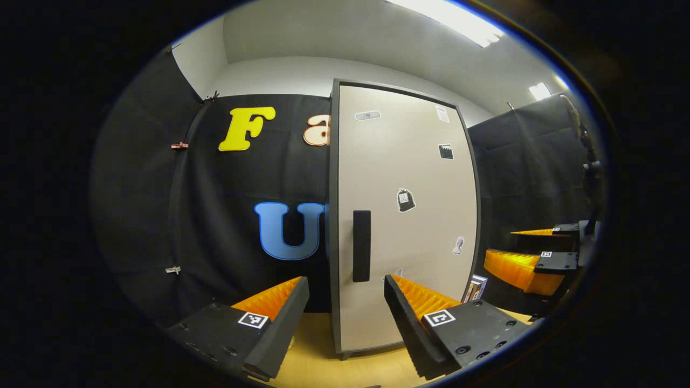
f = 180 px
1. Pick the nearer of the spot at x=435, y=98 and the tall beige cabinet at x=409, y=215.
The tall beige cabinet at x=409, y=215.
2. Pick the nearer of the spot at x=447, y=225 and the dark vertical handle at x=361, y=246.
The dark vertical handle at x=361, y=246.
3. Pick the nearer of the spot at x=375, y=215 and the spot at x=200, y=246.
The spot at x=375, y=215.
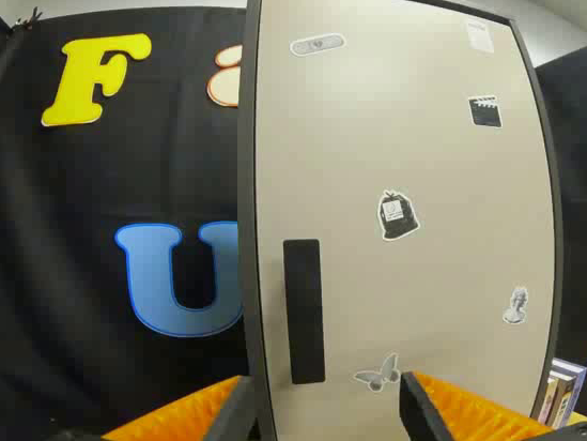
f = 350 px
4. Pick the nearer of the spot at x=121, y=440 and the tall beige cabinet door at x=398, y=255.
The spot at x=121, y=440.
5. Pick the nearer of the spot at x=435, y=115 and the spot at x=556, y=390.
The spot at x=435, y=115.
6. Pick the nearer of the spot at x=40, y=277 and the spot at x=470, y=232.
The spot at x=470, y=232.
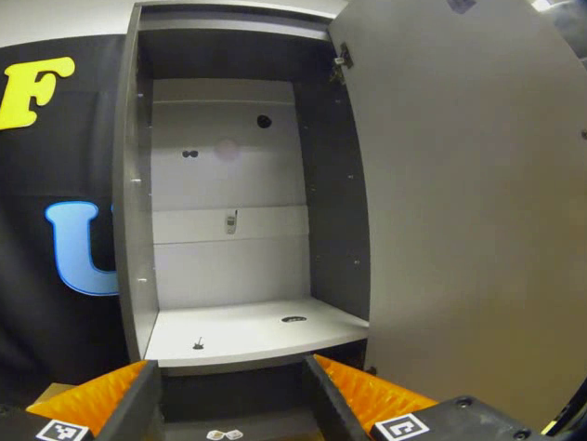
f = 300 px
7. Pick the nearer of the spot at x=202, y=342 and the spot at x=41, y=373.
The spot at x=202, y=342.
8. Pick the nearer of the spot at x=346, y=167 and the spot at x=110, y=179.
The spot at x=346, y=167.
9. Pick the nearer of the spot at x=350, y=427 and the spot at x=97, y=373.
The spot at x=350, y=427.
